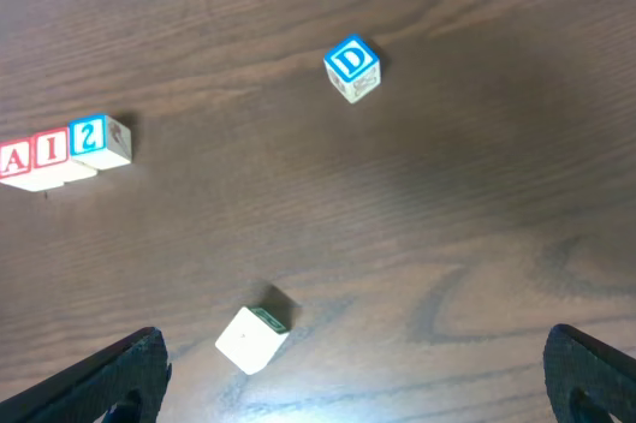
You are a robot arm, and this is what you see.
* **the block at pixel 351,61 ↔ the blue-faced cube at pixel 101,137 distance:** 8 in
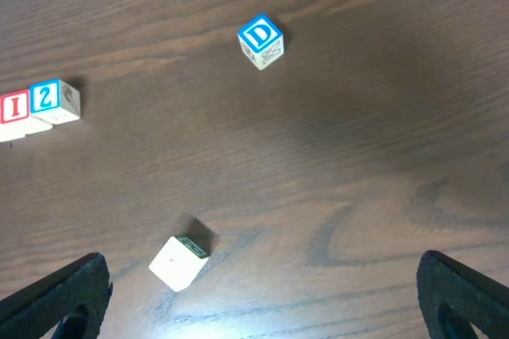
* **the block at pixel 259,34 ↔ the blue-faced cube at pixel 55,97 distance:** 8 in
